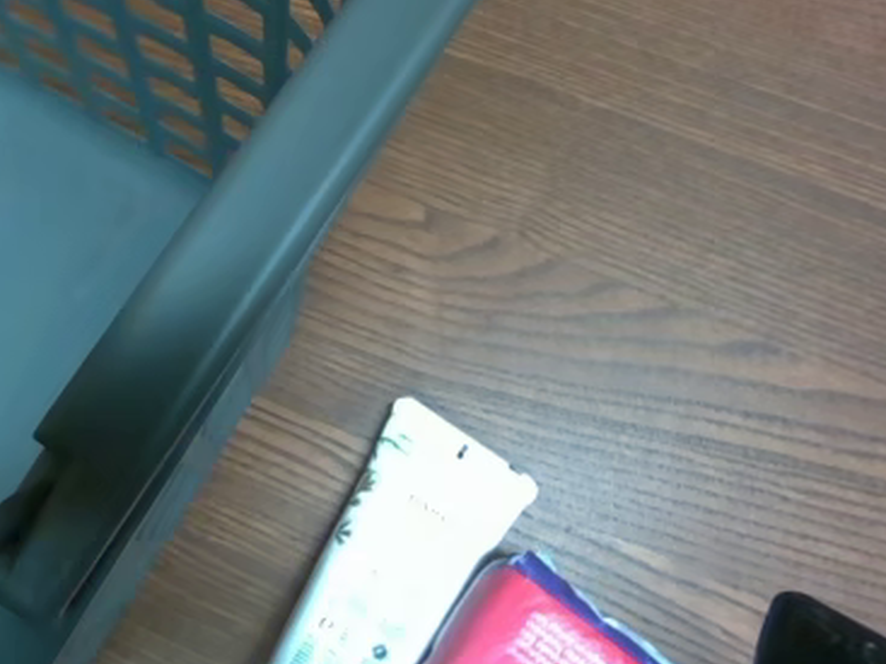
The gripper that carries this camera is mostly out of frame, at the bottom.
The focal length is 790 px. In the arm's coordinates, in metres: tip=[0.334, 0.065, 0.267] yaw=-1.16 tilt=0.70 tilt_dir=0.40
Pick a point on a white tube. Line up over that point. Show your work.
White tube: pixel (365, 612)
Spot straight below the gripper: (319, 575)
Error right in the image ≈ 0.020 m
Error up in the image ≈ -0.015 m
Image right, in the arm's axes = (cos(yaw), sin(yaw)) = (cos(-1.16), sin(-1.16)) = (0.399, -0.917)
Image up, in the arm's axes = (-sin(yaw), cos(yaw)) = (0.917, 0.399)
Move = error right × image right + error up × image up = 0.020 × (0.399, -0.917) + (-0.015) × (0.917, 0.399) = (-0.006, -0.024) m
Target = tip + move = (0.334, 0.065) + (-0.006, -0.024) = (0.328, 0.041) m
Length of the move = √((-0.006)² + (-0.024)²) = 0.025 m
Lined up already (within 0.02 m)? 0.025 ≥ 0.02, so no
